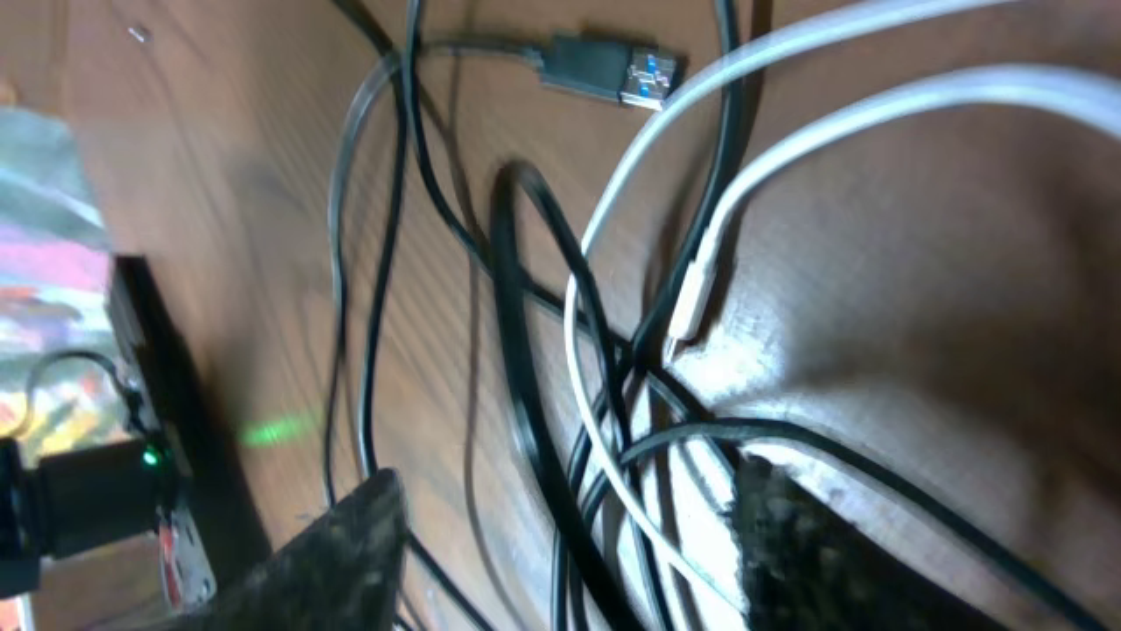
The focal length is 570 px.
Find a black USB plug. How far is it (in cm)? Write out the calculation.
Location: (605, 69)
Endpoints: (604, 99), (616, 41)
Span in pixels = sqrt((616 - 604)^2 + (99 - 41)^2) = 59 px
Actual span ≈ 1.5 cm
Depth = focal length * actual span / span in pixels = 570 * 1.5 / 59 = 14.5 cm
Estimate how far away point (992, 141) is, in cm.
10.0
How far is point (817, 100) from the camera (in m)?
0.119
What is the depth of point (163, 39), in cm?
38.8
